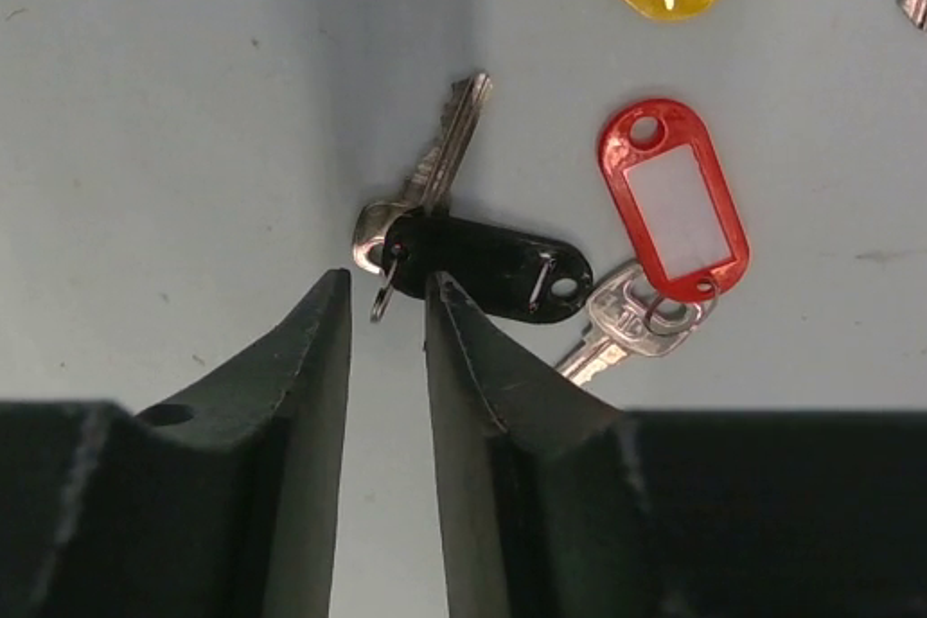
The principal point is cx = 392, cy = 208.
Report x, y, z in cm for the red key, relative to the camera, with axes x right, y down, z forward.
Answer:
(5.5, -1.0, 14.5)
